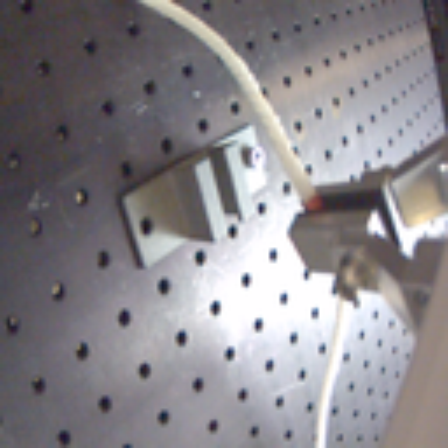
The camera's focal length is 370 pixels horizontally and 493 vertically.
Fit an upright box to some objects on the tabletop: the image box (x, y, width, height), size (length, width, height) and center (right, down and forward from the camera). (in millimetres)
- silver metal bracket: [122, 126, 144, 140], [88, 31, 28], [-5, -13, 188] mm

